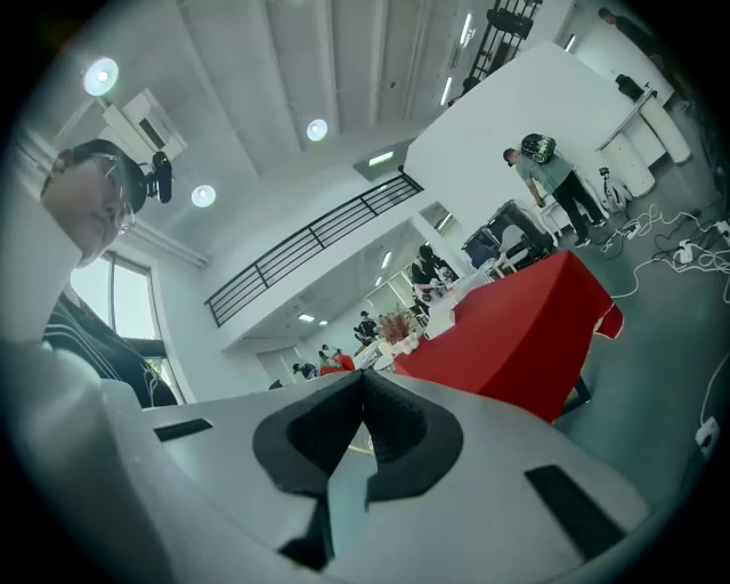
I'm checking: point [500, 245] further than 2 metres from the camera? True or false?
true
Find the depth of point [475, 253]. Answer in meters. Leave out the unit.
2.64
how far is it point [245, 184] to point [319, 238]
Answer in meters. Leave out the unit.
2.86
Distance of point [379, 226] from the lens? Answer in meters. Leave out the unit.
3.66
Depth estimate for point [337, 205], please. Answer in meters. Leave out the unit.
3.90
